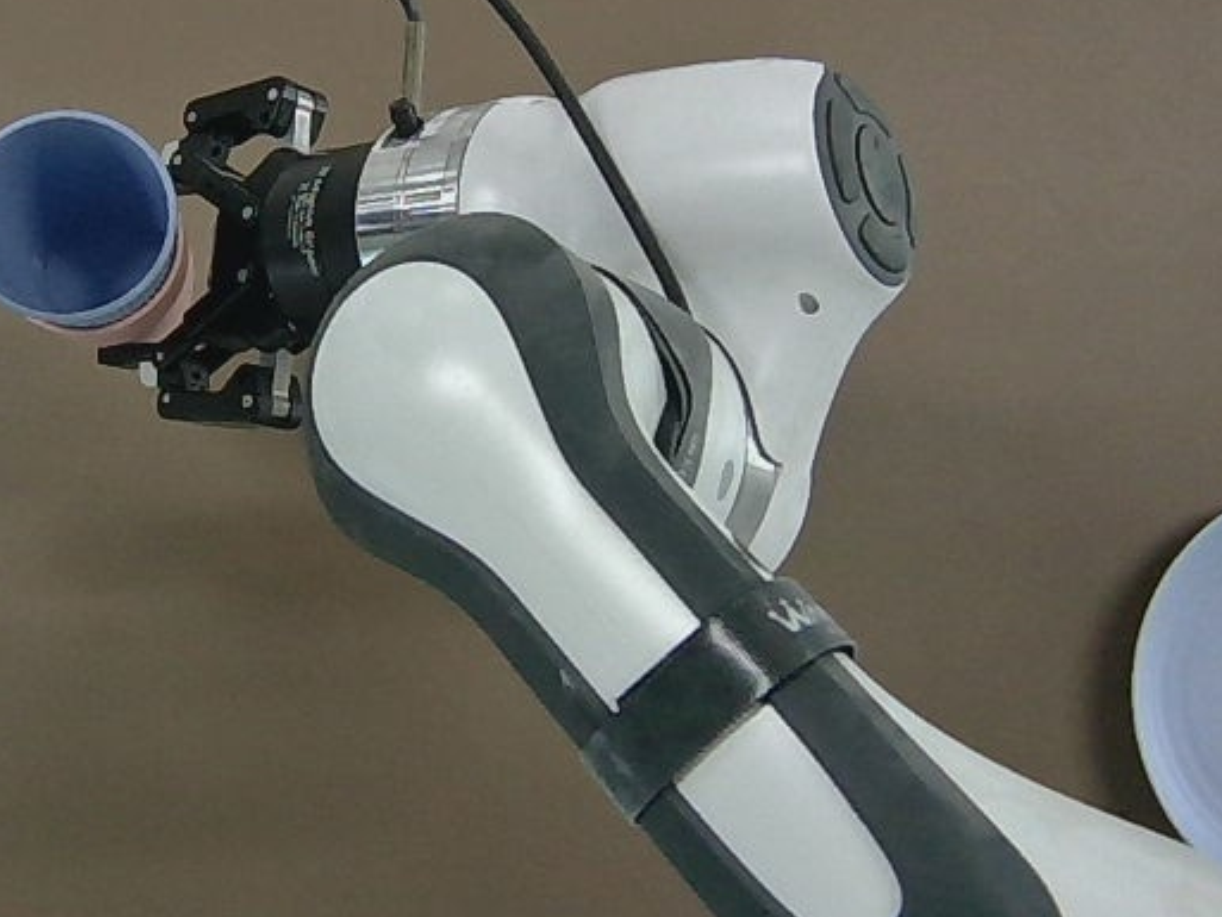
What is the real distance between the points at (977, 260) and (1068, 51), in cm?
12.5
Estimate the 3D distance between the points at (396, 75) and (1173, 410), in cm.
44.3
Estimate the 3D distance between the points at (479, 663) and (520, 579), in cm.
44.7
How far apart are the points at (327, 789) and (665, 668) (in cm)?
49.0
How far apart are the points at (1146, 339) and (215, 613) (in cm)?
50.7
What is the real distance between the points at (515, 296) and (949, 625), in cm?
51.5
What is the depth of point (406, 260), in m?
0.44
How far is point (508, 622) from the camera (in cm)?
40.7
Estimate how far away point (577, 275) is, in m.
0.43
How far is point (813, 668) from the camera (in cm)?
36.8
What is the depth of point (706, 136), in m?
0.49
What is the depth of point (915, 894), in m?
0.35
